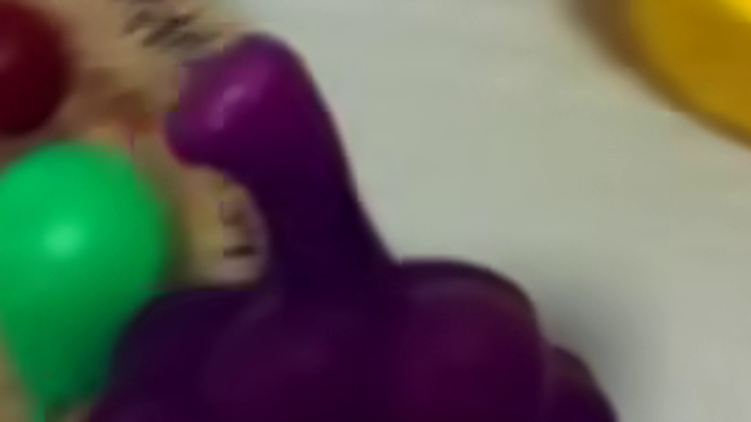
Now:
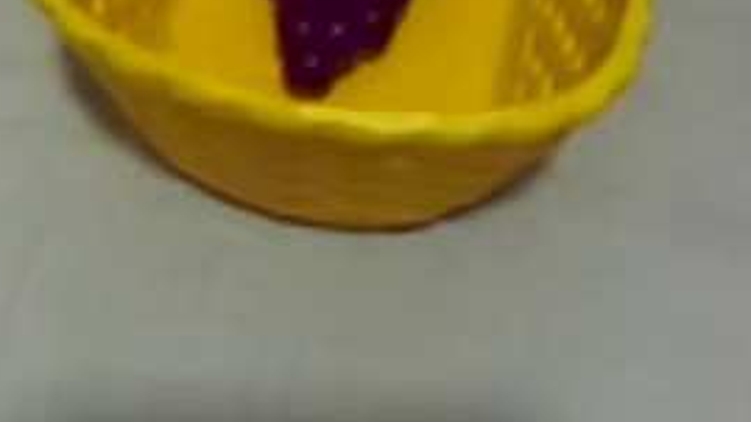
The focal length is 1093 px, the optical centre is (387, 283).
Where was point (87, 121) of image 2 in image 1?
[587, 51]
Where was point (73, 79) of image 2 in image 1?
[567, 8]
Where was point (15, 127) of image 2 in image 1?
[513, 53]
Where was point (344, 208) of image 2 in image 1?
out of view
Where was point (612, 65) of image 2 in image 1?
out of view
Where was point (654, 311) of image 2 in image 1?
out of view
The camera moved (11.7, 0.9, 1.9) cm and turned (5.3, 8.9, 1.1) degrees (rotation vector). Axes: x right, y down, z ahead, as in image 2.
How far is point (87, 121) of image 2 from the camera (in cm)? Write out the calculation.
In image 1: (587, 51)
Lens distortion: too large to triangulate
Estimated depth ~ 37.6 cm
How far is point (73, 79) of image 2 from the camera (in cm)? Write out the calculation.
In image 1: (567, 8)
Lens distortion: too large to triangulate
Estimated depth ~ 38.0 cm
